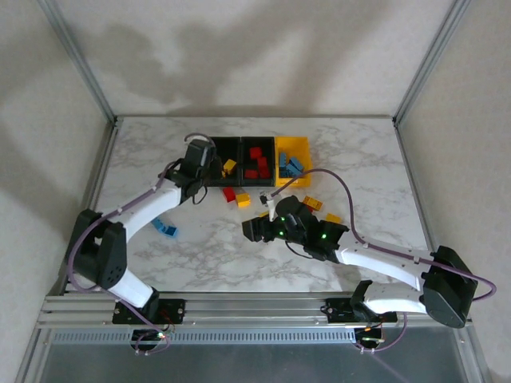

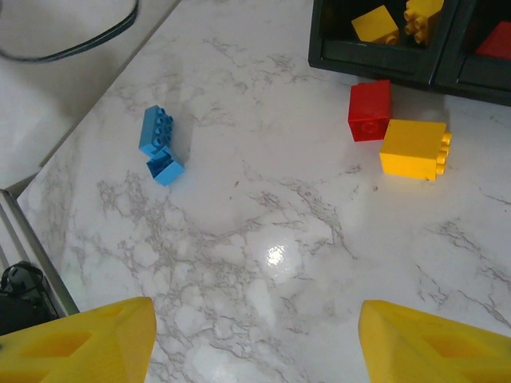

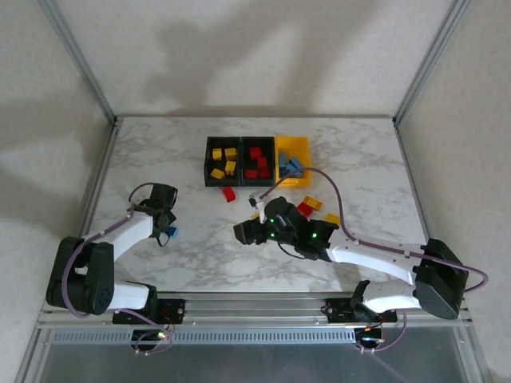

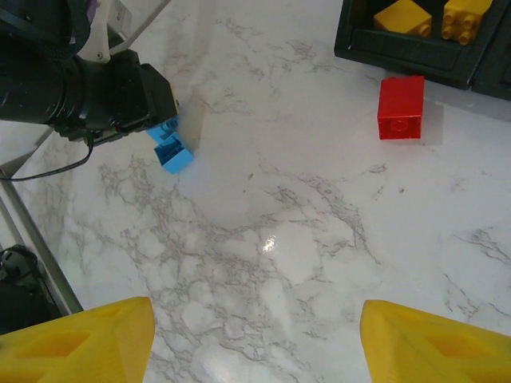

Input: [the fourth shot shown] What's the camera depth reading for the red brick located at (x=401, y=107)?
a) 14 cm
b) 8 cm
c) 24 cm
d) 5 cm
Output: c
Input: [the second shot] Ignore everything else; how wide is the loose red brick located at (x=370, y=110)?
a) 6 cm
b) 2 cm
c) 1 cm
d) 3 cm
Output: d
